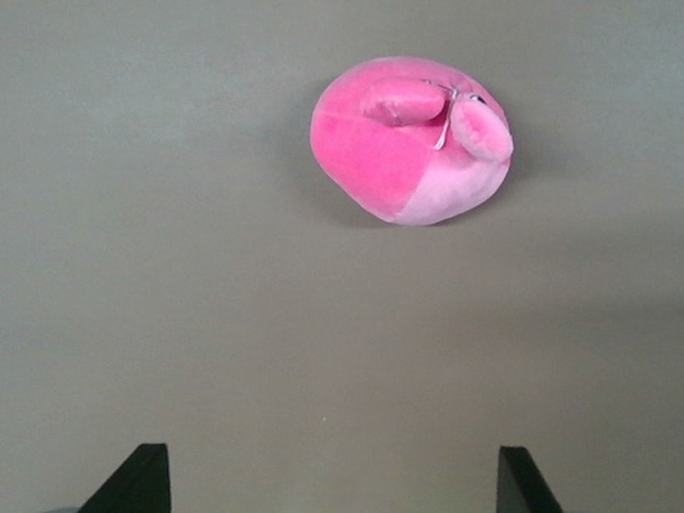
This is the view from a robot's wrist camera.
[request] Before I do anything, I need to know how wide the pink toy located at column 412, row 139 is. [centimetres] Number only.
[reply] 17.4
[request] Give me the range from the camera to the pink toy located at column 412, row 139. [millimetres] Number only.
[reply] 454
